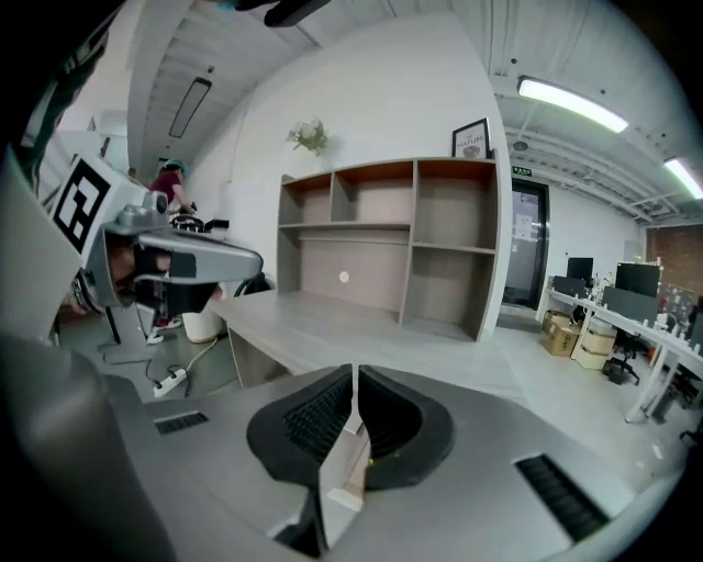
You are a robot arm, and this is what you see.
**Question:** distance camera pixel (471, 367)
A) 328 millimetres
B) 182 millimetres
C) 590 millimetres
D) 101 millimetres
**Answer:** A

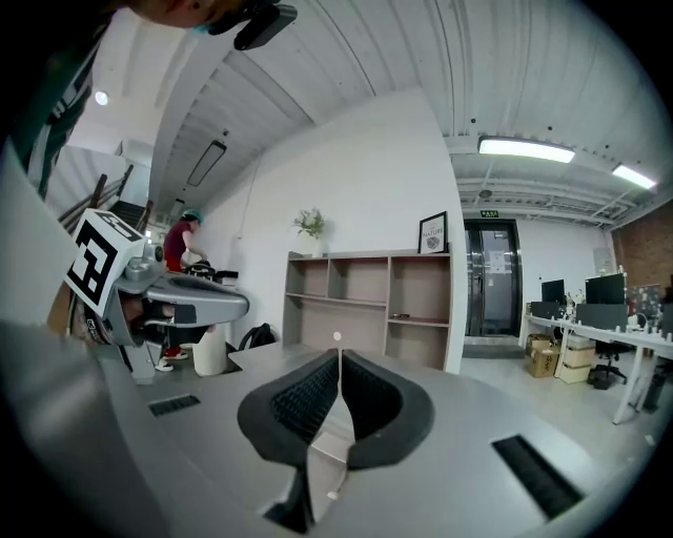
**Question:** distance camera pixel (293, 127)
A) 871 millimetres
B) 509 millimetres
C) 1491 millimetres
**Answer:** C

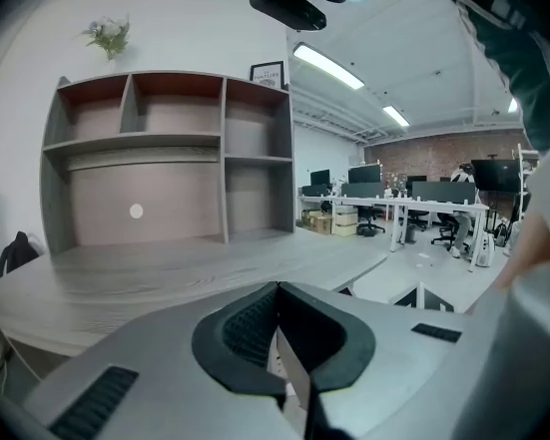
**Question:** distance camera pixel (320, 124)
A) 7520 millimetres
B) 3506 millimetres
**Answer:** B

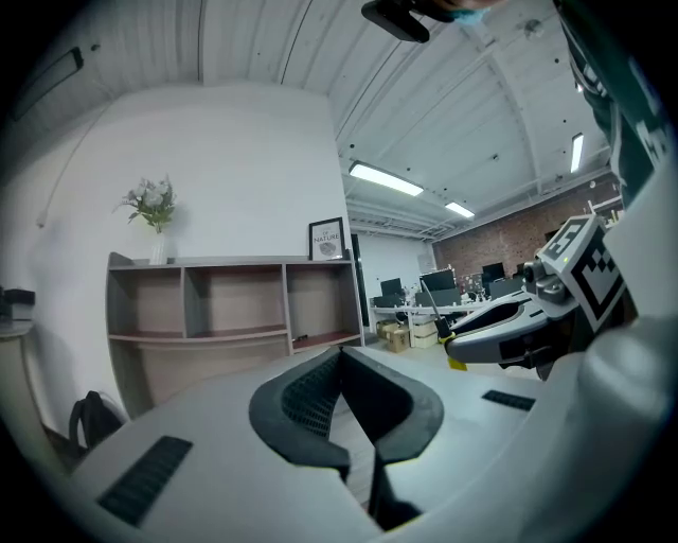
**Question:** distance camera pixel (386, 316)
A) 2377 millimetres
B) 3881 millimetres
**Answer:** B

